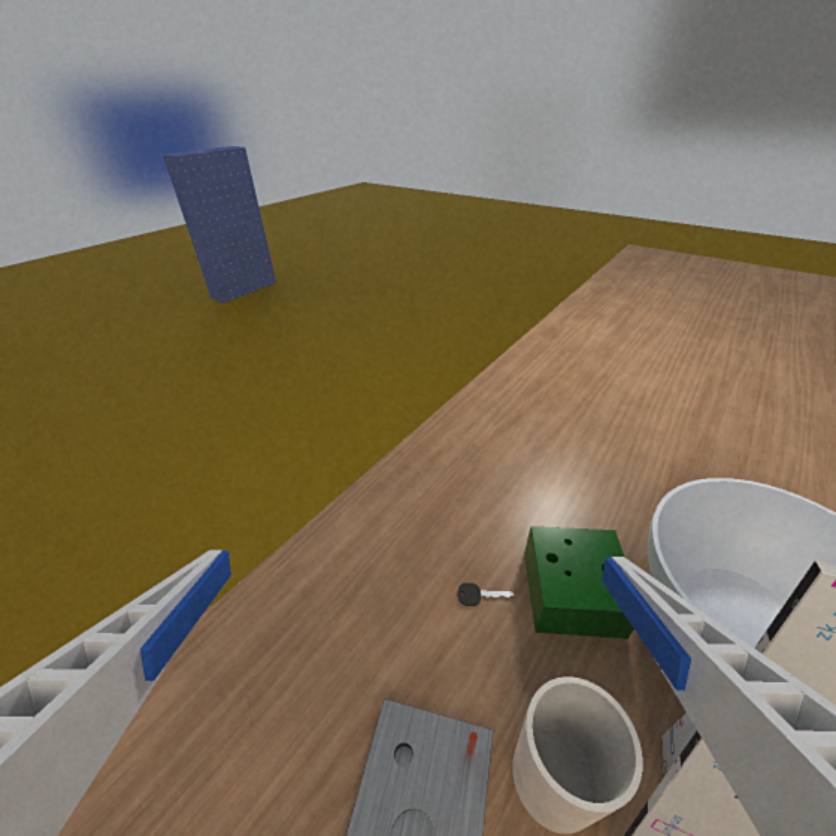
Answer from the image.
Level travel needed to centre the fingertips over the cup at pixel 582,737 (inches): 4
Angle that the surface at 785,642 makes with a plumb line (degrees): 11
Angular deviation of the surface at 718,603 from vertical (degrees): 90
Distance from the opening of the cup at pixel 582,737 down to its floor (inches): 3
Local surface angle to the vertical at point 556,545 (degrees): 89
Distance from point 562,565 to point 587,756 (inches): 5
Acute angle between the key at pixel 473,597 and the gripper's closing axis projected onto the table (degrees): 1
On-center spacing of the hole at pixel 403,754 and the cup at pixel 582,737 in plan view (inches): 4
